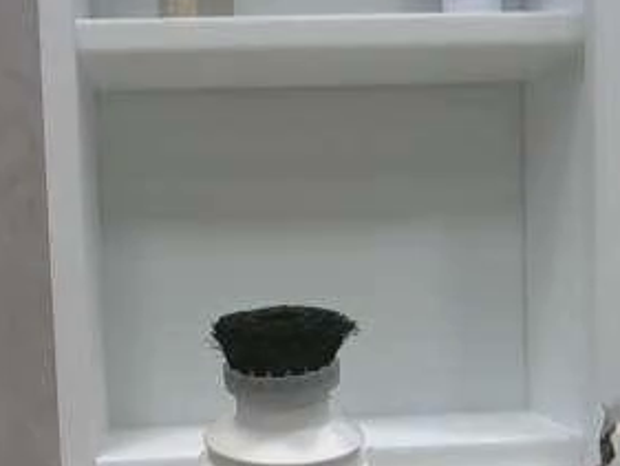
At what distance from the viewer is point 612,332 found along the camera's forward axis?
1.440 ft

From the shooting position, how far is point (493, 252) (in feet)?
1.781

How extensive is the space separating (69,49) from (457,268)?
26.2 centimetres

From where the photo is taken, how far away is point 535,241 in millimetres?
527

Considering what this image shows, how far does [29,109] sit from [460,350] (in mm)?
297

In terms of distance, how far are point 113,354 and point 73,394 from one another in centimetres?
9.1

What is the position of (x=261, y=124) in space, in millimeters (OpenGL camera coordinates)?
(-30, 63, -528)

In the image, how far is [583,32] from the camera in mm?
458

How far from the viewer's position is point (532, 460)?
17.48 inches

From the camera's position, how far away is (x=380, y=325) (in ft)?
1.750

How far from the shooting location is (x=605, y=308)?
0.440 meters

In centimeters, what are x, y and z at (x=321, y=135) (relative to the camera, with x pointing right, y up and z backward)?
(0.5, 5.6, -53.3)

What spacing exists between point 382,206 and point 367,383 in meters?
0.108

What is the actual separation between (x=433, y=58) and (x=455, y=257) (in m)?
0.124

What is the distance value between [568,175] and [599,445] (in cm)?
14.3

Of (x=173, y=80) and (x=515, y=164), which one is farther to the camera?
(x=515, y=164)

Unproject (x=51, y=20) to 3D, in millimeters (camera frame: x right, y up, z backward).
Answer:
(-124, 100, -420)

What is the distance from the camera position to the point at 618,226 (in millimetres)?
444

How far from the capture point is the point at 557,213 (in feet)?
1.616
